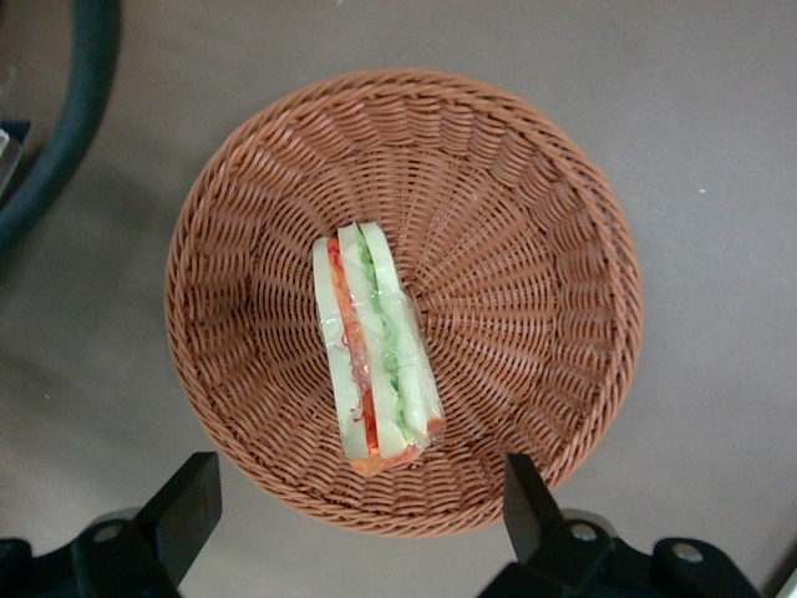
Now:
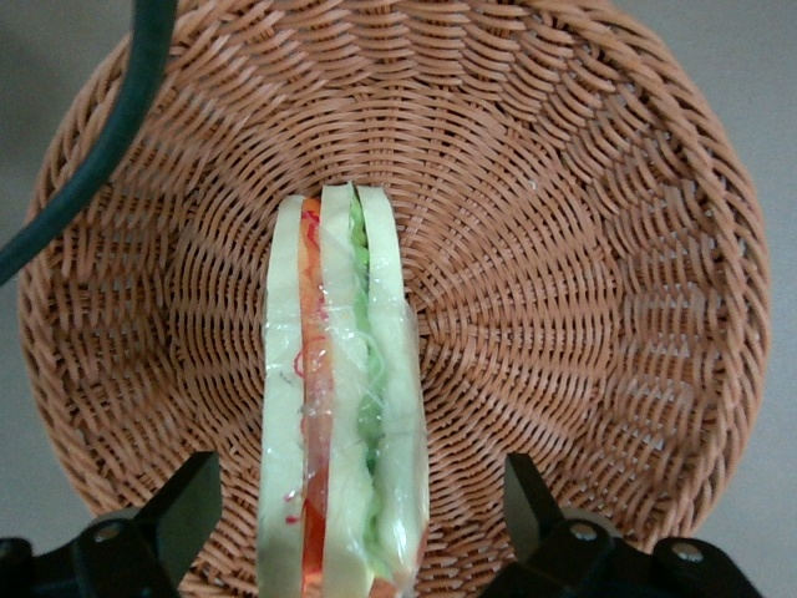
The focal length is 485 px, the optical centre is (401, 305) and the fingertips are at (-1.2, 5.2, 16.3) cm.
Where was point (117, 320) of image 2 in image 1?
[225, 342]
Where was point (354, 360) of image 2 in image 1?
[376, 331]
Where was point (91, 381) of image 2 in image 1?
[218, 383]
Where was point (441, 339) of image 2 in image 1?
[435, 311]
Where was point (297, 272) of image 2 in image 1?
[332, 286]
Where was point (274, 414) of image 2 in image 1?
[336, 369]
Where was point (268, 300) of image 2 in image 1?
[318, 308]
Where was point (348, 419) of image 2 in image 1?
[377, 363]
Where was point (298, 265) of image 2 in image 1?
[332, 282]
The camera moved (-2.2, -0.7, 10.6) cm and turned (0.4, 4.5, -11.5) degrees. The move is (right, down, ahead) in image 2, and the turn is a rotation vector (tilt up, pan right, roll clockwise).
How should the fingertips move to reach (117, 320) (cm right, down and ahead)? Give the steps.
In image 1: (225, 342)
Lens distortion: small
Corrected for the turn = (225, 342) rotated by (-0.4, -4.5, 11.5) degrees = (176, 306)
Disparity in x = 176 - 117 = 59 px
Pixels from centre = 176 - 401 = -225 px
Depth = (focal length * move right - pixels from centre * move ahead) / disparity = (485 * (-2.2) - (-225) * 10.6) / 59 = (-1067 - (-2385)) / 59 = 1318 / 59 = 22.3 cm
Right of the camera = (x - centre x) * depth / focal length = (117 - 401) * 22.3 / 485 = -13.1 cm
Down from the camera = (y - centre y) * depth / focal length = (320 - 305) * 22.3 / 485 = 0.7 cm
From the fingertips = (right, down, depth) - fingertips = (-13.1, 0.7, 22.3) - (-1.2, 5.2, 16.3) = (-11.9, -4.5, 6.0) cm
Between the fingers? no
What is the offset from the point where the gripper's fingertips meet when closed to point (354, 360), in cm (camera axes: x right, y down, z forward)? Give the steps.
In image 1: (376, 331)
Lens distortion: small
Corrected for the turn = (376, 331) rotated by (-0.4, -4.5, 11.5) degrees = (333, 325)
Disparity in y = 325 - 360 = -35 px
Pixels from centre = 325 - 305 = 20 px
Depth = (focal length * move down - pixels from centre * move ahead) / disparity = (485 * (-0.7) - 20 * 10.6) / (-35) = (-339.5 - 212) / (-35) = -551.5 / (-35) = 15.8 cm
Right of the camera = (x - centre x) * depth / focal length = (354 - 401) * 15.8 / 485 = -1.5 cm
Down from the camera = (y - centre y) * depth / focal length = (360 - 305) * 15.8 / 485 = 1.8 cm
From the fingertips = (right, down, depth) - fingertips = (-1.5, 1.8, 15.8) - (-1.2, 5.2, 16.3) = (-0.3, -3.4, -0.5) cm
Between the fingers? no
